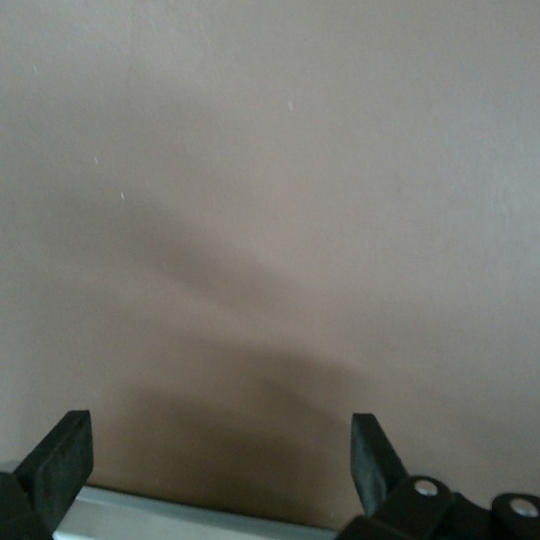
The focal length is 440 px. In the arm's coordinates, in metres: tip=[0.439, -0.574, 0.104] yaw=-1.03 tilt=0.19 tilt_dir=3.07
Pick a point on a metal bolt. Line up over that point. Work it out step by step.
Metal bolt: pixel (523, 506)
Where the gripper would land: (251, 328)
Error right in the image ≈ 0.076 m
Error up in the image ≈ 0.026 m, after correcting for the viewing angle (in raw pixels, the point is below the landing spot)
Image right, in the arm's axes = (cos(yaw), sin(yaw)) = (cos(-1.03), sin(-1.03)) = (0.515, -0.857)
Image up, in the arm's axes = (-sin(yaw), cos(yaw)) = (0.857, 0.515)
Move = error right × image right + error up × image up = 0.076 × (0.515, -0.857) + 0.026 × (0.857, 0.515) = (0.061, -0.052) m
New position = tip + move = (0.439, -0.574) + (0.061, -0.052) = (0.500, -0.626) m
Length of the move = √(0.061² + (-0.052)²) = 0.080 m
Lined up before the move (within 0.02 m)? 0.080 ≥ 0.02, so no
